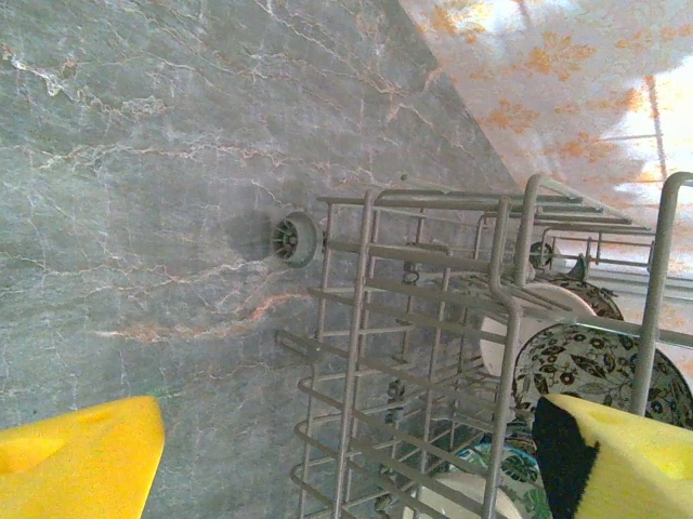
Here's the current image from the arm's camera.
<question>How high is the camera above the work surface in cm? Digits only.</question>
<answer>22.3</answer>
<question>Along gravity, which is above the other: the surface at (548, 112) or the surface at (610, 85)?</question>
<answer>surface at (610, 85)</answer>
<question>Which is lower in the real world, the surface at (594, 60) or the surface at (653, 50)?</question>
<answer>surface at (594, 60)</answer>
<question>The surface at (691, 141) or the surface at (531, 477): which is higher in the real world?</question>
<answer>surface at (691, 141)</answer>
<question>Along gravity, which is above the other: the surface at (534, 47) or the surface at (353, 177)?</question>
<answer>surface at (534, 47)</answer>
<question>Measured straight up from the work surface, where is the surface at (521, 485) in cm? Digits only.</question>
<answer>9.3</answer>
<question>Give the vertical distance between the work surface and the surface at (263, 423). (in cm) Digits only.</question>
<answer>0.0</answer>
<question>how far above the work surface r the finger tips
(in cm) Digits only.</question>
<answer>16.5</answer>
